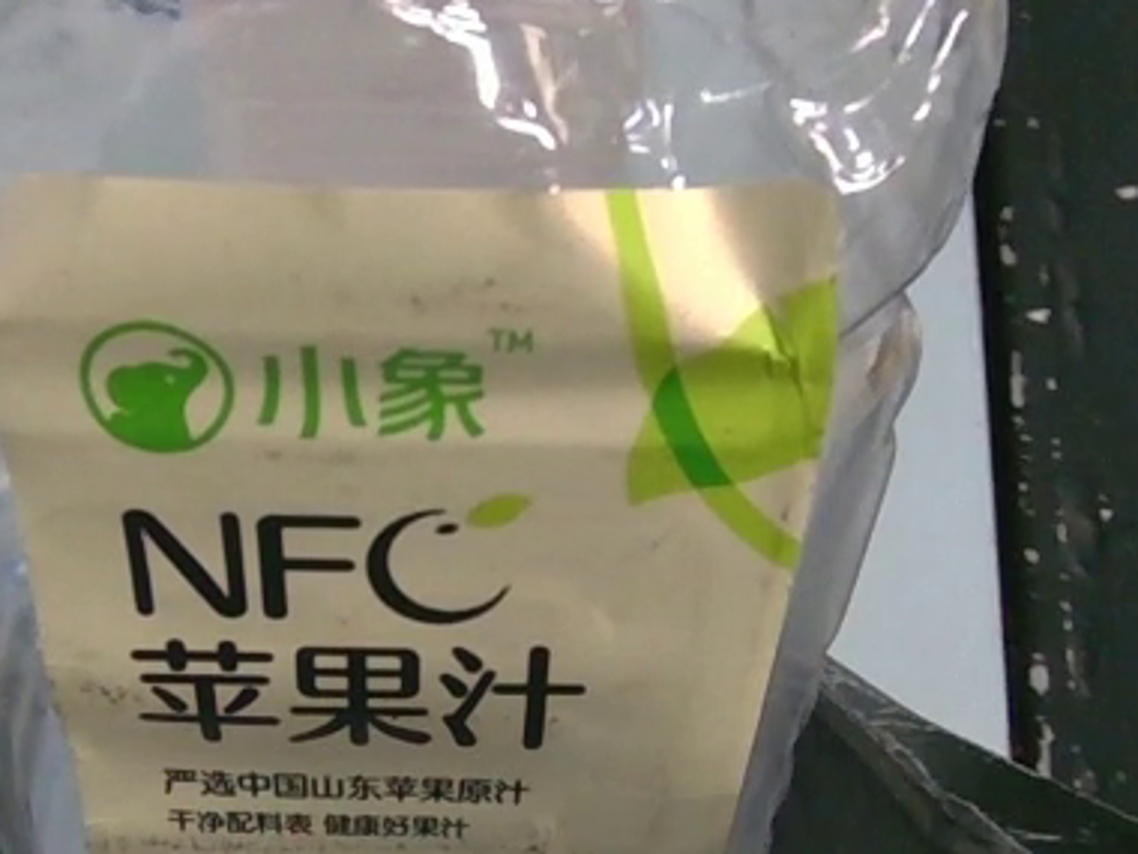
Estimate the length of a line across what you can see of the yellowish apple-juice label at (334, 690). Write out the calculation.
Physical size ≈ 5.0 cm
Edges: (53, 687), (763, 696)
Apparent size = √((763 - 53)² + (696 - 687)²) = 710 px
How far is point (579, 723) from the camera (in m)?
0.092
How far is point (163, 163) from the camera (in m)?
0.070
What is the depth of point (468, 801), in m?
0.097
